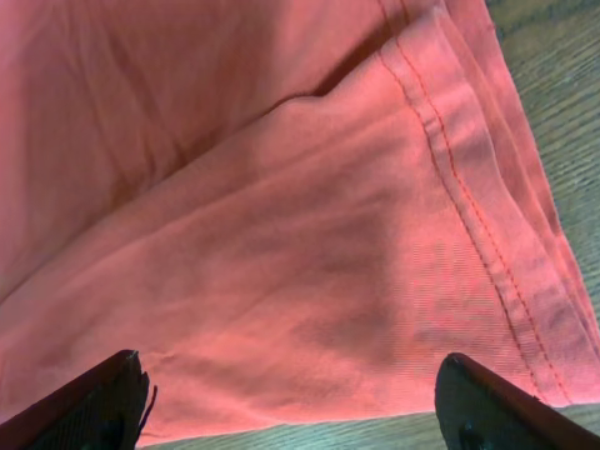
The planar move that aligns the end effector with the fabric seen at 220,185 is 1.3in to the left and 0.4in up.
The approach depth from the fingertips to the fabric seen at 220,185 is about 4.0in.
